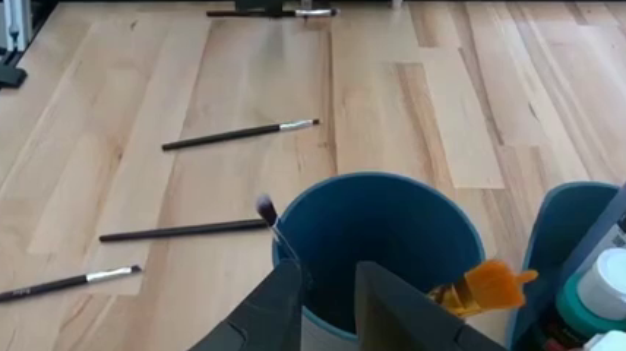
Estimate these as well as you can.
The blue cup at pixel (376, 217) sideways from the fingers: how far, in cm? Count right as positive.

3.1

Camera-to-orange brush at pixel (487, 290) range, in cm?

13.9

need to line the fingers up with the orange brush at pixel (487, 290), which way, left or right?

right

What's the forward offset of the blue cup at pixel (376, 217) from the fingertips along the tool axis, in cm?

12.1

